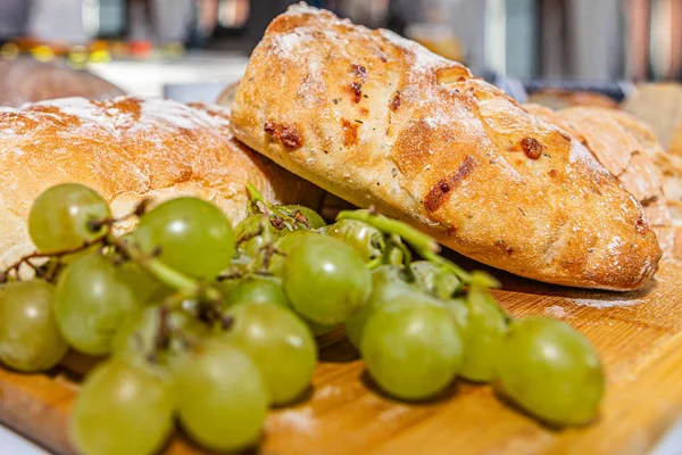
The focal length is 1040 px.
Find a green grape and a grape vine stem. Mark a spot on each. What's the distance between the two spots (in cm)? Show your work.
Green grape: pixel (550, 371), depth ≈ 21.6 cm
Grape vine stem: pixel (409, 238), depth ≈ 23.5 cm
Gap across the image ≈ 3.9 cm
Depth gap = 23.5 - 21.6 = 1.9 cm
Straight-line distance = √(gap across the image² + depth gap²) = √(3.9² + 1.9²) = 4.3 cm
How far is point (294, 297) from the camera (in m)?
0.232
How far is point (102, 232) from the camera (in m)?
0.225
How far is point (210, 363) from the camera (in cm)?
20.2
